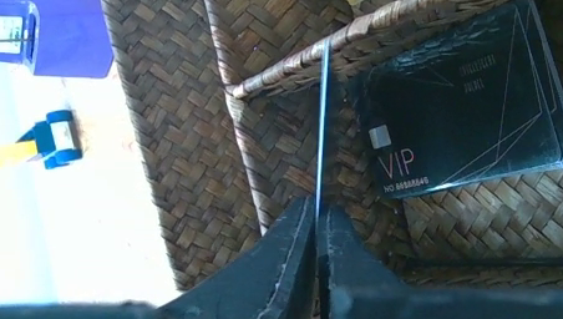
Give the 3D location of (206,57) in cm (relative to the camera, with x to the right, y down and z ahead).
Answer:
(-4.5, -6.3, 33.6)

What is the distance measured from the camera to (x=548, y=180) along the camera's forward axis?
19.3 cm

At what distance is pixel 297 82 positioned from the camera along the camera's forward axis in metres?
0.209

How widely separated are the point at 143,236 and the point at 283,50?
37.0 centimetres

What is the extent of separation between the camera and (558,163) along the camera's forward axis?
0.165m

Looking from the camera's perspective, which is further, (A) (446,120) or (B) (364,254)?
(A) (446,120)

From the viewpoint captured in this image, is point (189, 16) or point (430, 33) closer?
point (430, 33)

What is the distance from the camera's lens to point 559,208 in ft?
0.627

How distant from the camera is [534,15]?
159 mm

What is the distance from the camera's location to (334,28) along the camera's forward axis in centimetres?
25.0

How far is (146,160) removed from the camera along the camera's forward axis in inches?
11.93

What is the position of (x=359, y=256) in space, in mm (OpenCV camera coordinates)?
(15, 18, 102)

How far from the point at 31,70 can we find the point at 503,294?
54.1cm

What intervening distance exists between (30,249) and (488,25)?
0.956m

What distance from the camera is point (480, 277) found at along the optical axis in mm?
215

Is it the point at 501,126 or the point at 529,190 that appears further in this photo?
the point at 529,190

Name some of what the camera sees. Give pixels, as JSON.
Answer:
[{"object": "card", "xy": [323, 125]}]

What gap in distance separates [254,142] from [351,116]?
0.180 ft
